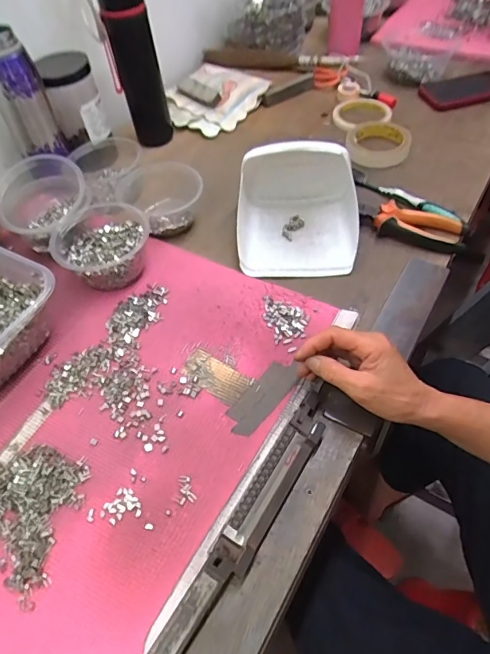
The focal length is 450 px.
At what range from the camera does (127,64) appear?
0.686 meters

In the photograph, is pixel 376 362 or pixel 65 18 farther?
pixel 65 18

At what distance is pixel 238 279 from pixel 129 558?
32.2cm

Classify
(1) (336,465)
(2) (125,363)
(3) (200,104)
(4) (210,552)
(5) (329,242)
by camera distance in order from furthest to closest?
(3) (200,104), (5) (329,242), (2) (125,363), (1) (336,465), (4) (210,552)

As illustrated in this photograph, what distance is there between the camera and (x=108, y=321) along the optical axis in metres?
0.531

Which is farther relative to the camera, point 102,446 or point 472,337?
point 472,337

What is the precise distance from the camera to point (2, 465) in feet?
1.416

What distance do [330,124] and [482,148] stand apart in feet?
0.811

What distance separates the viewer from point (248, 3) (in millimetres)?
833

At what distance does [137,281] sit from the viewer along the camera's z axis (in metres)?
0.566

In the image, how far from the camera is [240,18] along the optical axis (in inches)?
35.62

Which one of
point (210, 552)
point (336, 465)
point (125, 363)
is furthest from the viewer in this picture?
point (125, 363)

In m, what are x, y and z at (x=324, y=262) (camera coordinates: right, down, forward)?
(0.100, -0.082, 0.572)

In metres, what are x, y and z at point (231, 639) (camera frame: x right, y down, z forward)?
(-0.010, 0.242, 0.351)

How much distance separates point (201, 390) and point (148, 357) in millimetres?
76

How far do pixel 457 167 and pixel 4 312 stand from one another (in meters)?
0.657

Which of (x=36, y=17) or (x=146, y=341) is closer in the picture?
(x=146, y=341)

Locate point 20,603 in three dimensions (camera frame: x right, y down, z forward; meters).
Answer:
(-0.179, 0.221, 0.363)

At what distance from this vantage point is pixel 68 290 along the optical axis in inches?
22.47

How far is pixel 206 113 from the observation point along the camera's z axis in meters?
0.807

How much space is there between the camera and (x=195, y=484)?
16.20 inches

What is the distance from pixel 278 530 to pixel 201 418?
12.5 cm

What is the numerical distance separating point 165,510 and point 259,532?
0.085 metres
